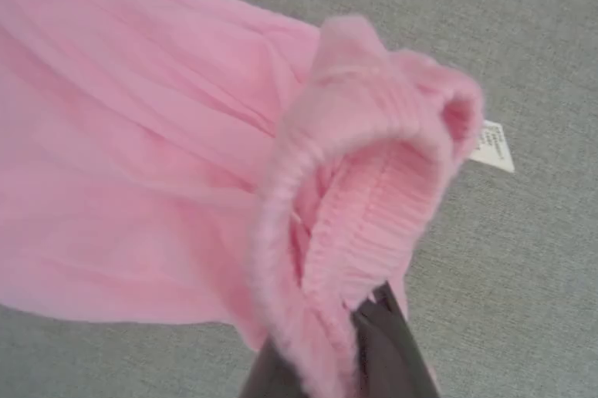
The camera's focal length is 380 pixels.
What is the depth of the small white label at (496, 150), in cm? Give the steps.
Actual size: about 1.7 cm
Opposite edges: (491, 166), (503, 128)
Size in the image = sqrt((503 - 491)^2 + (166 - 128)^2) = 40 px
Depth = focal length * actual size / size in the image = 380 * 1.7 / 40 = 16.1 cm
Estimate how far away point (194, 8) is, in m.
0.153
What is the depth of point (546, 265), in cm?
17.4
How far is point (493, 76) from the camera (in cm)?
16.5
